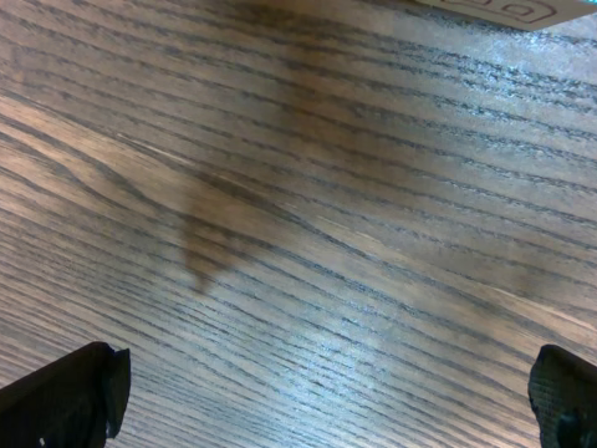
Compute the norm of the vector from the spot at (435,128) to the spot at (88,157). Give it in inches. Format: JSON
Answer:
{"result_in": 3.7}
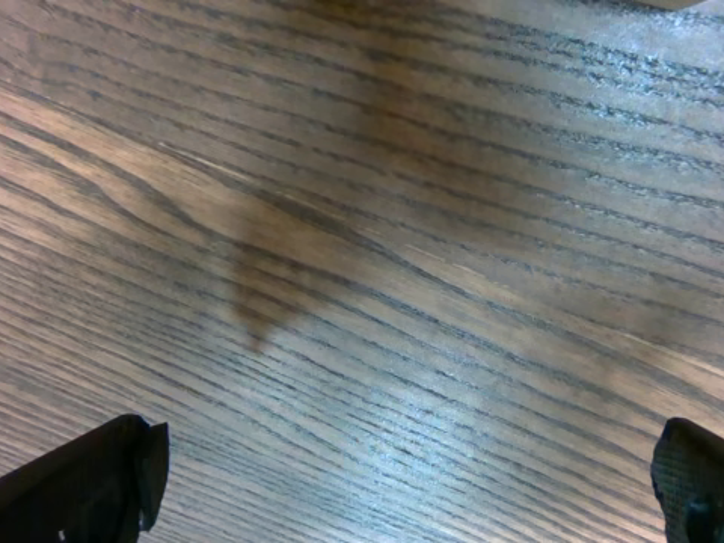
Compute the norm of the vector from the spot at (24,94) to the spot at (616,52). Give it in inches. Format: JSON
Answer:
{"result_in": 4.8}
